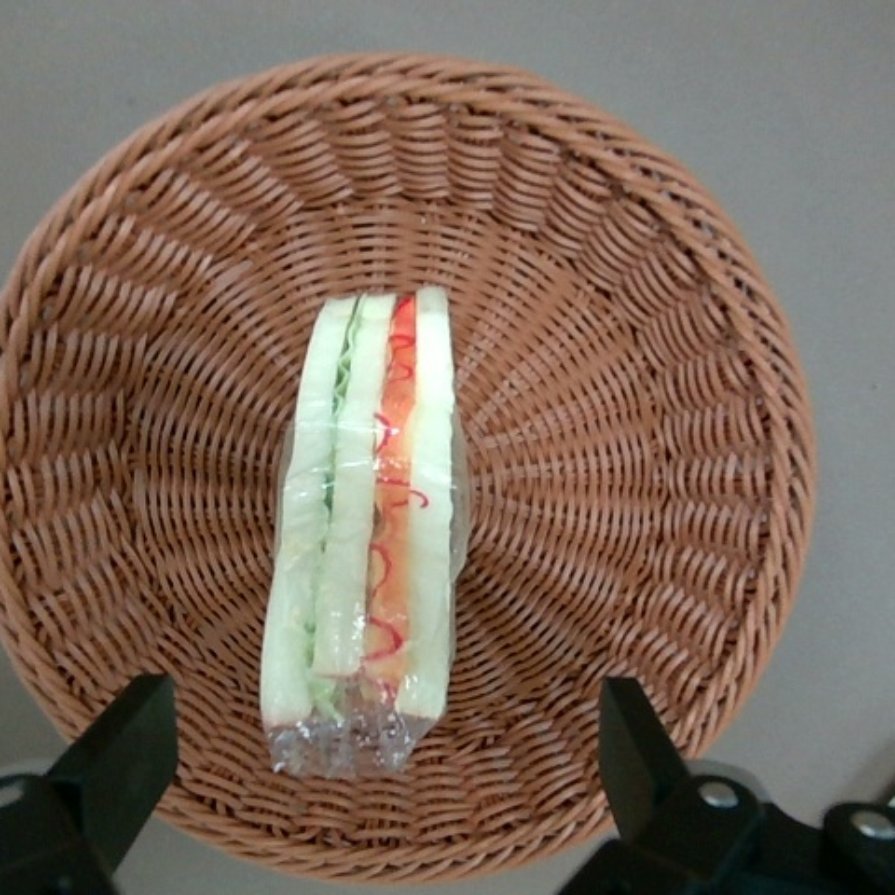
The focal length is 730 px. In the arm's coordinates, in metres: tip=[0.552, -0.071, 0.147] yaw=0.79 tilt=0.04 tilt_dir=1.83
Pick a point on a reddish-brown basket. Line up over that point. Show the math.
Reddish-brown basket: pixel (646, 467)
Going straight down, the gripper lands at: (397, 650)
Error right in the image ≈ 0.096 m
Error up in the image ≈ 0.031 m
Image right, in the arm's axes = (cos(yaw), sin(yaw)) = (cos(0.79), sin(0.79)) = (0.704, 0.710)
Image up, in the arm's axes = (-sin(yaw), cos(yaw)) = (-0.710, 0.704)
Move = error right * image right + error up * image up = 0.096 * (0.704, 0.710) + 0.031 * (-0.710, 0.704) = (0.046, 0.090) m
Target = tip + move = (0.552, -0.071) + (0.046, 0.090) = (0.598, 0.019) m
Length of the move = sqrt(0.046^2 + 0.090^2) = 0.101 m
Lined up before moving (within 0.02 m)? 0.101 >= 0.02, so no
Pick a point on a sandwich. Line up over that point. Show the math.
Sandwich: pixel (362, 534)
Going straight down, the gripper lands at: (397, 650)
Error right in the image ≈ -0.010 m
Error up in the image ≈ 0.026 m
Image right, in the arm's axes = (cos(yaw), sin(yaw)) = (cos(0.79), sin(0.79)) = (0.704, 0.710)
Image up, in the arm's axes = (-sin(yaw), cos(yaw)) = (-0.710, 0.704)
Move = error right * image right + error up * image up = -0.010 * (0.704, 0.710) + 0.026 * (-0.710, 0.704) = (-0.025, 0.011) m
Target = tip + move = (0.552, -0.071) + (-0.025, 0.011) = (0.527, -0.060) m
Length of the move = sqrt((-0.025)^2 + 0.011^2) = 0.027 m
Lined up before moving (within 0.02 m)? 0.027 >= 0.02, so no
